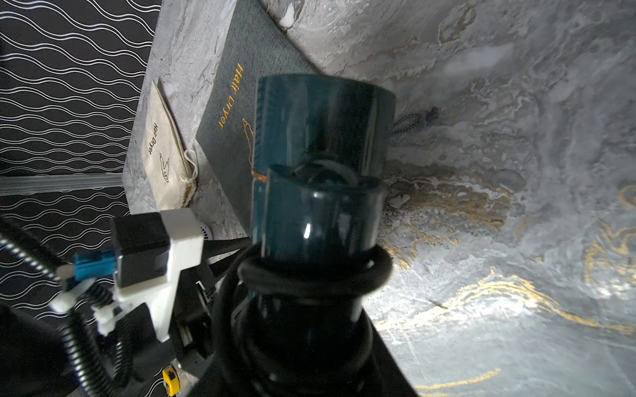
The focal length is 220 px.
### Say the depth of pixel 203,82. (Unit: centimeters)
Approx. 35.4 centimeters.

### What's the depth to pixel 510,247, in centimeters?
Approx. 13.6 centimeters.

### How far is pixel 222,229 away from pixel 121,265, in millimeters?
Approx. 230 millimeters.

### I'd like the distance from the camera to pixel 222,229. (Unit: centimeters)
Approx. 36.3 centimeters.

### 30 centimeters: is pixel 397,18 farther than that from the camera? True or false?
False.

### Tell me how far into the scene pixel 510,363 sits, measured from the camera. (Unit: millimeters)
Approx. 142 millimeters.

